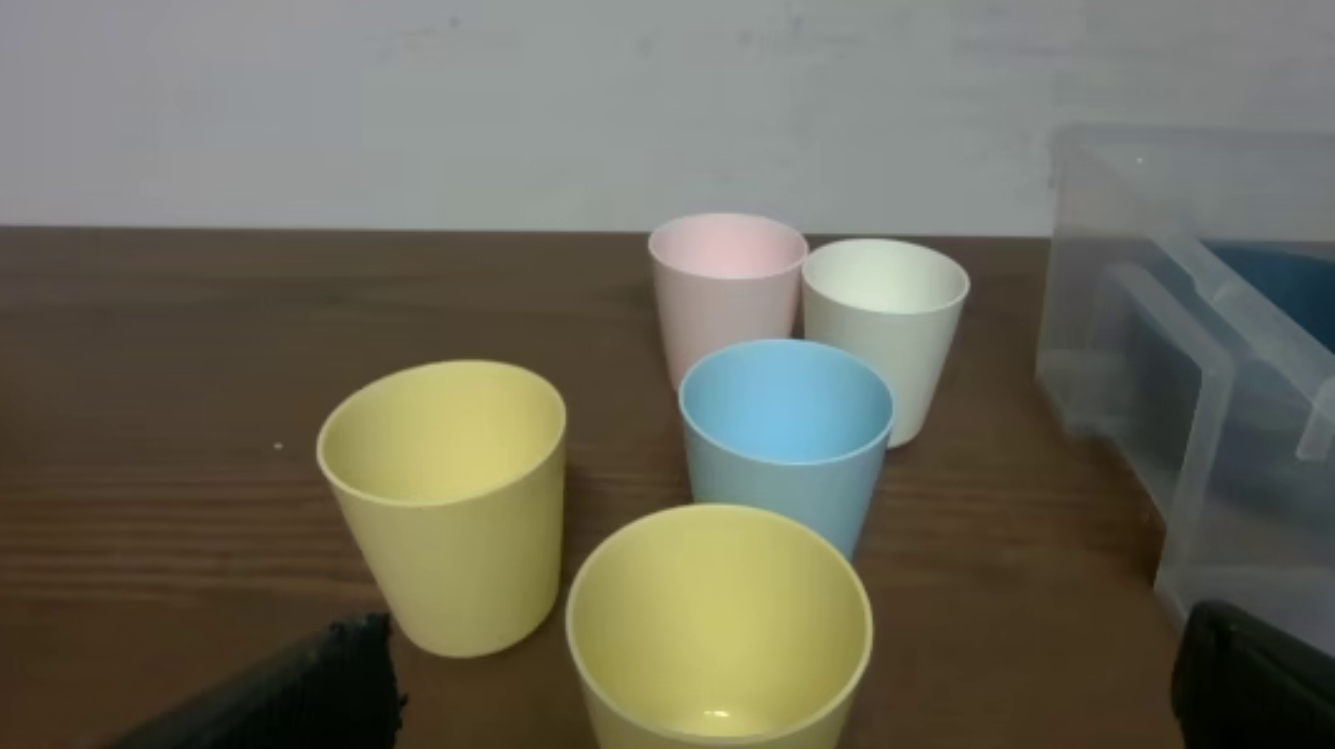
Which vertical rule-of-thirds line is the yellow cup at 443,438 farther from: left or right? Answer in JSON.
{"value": "right"}
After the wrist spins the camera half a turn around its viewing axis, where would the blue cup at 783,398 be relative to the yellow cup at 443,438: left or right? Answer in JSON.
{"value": "left"}
